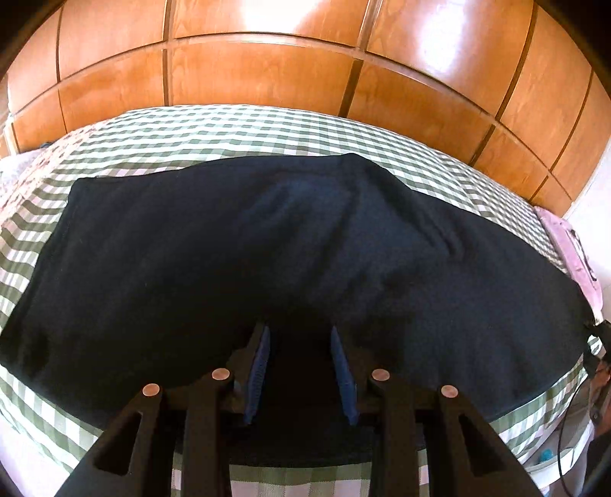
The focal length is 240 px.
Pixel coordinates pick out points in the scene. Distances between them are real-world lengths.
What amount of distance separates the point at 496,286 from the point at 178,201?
27.5 cm

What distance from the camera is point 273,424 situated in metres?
0.091

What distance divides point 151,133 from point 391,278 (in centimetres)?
38.1

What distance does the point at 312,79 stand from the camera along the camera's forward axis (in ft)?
1.169

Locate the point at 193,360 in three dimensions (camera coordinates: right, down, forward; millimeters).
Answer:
(-53, 46, 100)

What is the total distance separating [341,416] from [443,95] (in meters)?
0.589

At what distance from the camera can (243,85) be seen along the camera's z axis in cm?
36.0

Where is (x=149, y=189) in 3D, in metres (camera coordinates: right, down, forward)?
(-0.119, -0.059, 0.150)

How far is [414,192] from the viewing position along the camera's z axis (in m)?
0.199

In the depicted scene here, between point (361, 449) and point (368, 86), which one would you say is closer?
point (361, 449)

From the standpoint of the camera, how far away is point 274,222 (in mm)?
151

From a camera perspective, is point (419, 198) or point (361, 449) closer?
point (361, 449)

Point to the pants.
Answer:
(267, 237)

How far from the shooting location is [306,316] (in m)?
0.124

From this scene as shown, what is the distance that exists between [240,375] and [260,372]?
0.013 meters

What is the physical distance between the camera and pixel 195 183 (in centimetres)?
15.5

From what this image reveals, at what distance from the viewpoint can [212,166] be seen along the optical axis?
0.557 feet
